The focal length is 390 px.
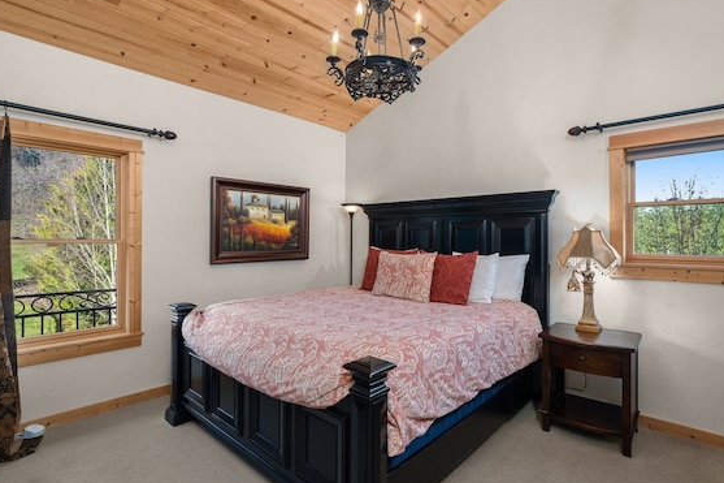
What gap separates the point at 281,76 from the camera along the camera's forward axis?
3614mm

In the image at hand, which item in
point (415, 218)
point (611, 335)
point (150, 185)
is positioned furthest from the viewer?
point (415, 218)

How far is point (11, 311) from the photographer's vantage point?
8.23 ft

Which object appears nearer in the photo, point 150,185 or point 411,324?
point 411,324

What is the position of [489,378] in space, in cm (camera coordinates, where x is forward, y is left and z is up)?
(229, -77, -82)

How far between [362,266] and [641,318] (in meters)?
2.80

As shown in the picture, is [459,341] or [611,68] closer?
[459,341]

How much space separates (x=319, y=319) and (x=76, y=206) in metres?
2.21

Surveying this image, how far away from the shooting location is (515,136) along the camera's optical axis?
3.37 metres

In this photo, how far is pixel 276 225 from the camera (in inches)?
162

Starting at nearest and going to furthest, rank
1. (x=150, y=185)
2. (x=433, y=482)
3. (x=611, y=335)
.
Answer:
1. (x=433, y=482)
2. (x=611, y=335)
3. (x=150, y=185)

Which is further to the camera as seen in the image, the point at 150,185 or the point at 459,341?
the point at 150,185

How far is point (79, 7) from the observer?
101 inches

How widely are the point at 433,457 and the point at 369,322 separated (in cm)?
78

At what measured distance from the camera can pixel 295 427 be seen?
1.93 meters

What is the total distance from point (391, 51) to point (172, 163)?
2.21 meters

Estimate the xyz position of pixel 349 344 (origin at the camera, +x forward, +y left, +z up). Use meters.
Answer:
(1.85, 0.06, -0.49)

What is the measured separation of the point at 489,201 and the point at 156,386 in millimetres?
3229

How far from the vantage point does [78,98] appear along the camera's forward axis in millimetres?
2887

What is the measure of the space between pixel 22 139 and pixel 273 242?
206cm

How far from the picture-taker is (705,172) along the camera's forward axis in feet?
8.47

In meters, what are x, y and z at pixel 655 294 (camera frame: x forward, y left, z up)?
(2.66, -2.09, -0.38)

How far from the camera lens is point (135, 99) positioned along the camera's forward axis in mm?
3159
